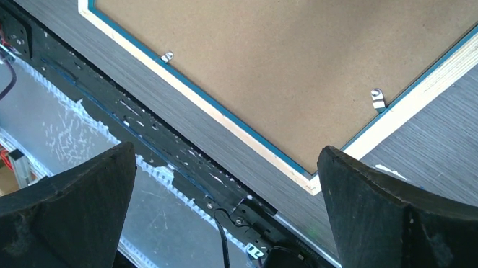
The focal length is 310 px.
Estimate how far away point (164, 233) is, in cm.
60.7
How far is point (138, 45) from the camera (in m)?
0.342
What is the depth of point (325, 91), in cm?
25.9
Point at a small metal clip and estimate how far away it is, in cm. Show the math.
Pixel: (379, 105)
Endpoints: (375, 88), (381, 112)
Size in the image = sqrt((381 - 375)^2 + (112 - 88)^2) = 25 px
Real size: about 1.9 cm
Depth = focal length * real size / size in the image = 310 * 1.9 / 25 = 23.6 cm
